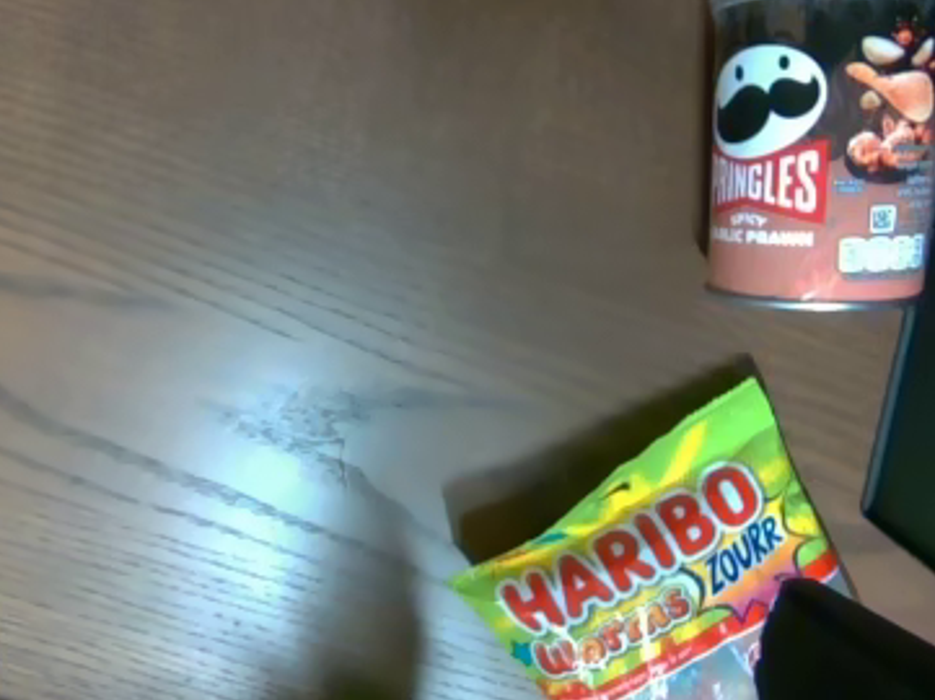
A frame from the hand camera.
In the tool frame, the up-or-down offset from the tool line to the chip can at pixel (840, 32) is 4.1 cm up.
The off-center distance of the chip can at pixel (840, 32) from the gripper centerline is 14.0 cm right.
The lateral offset of the Haribo bag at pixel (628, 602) from the gripper fingertips is 10.2 cm right.
